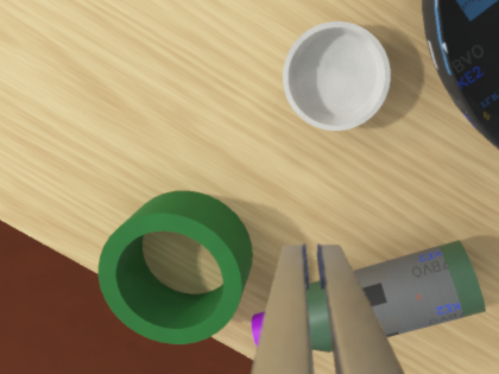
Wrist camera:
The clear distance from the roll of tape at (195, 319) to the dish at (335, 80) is 9.2 cm.
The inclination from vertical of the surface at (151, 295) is 0 deg.
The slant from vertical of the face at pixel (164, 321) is 1 deg.
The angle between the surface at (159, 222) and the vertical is 90 deg.
